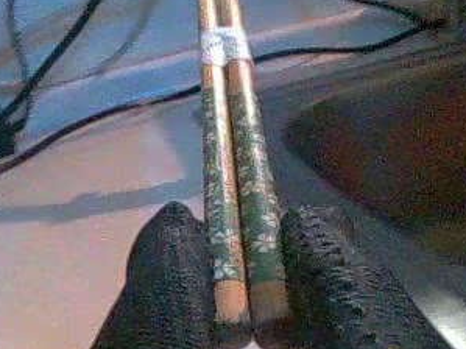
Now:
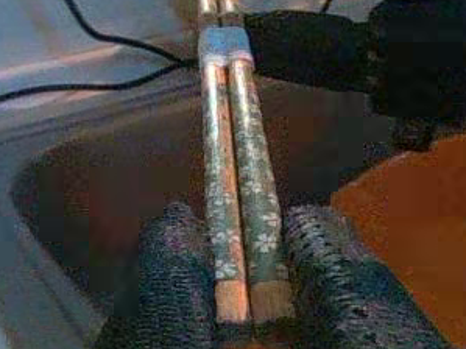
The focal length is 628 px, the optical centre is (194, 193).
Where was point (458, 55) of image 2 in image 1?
out of view
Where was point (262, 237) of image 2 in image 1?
on the gripper
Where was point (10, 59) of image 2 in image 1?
[261, 25]
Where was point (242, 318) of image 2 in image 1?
on the gripper
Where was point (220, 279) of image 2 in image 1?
on the gripper
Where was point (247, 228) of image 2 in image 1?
on the gripper
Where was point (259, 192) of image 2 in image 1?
on the gripper
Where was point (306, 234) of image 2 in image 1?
on the gripper
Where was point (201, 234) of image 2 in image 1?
on the gripper
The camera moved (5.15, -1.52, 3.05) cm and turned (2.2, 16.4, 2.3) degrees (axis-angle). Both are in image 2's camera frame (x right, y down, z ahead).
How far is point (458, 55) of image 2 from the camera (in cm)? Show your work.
Same point in image 1: out of view, so can't triangulate
Depth ≈ 15.4 cm
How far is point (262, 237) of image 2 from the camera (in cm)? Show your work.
Same point in image 1: it moves with the camera, so can't triangulate
Depth ≈ 10.2 cm
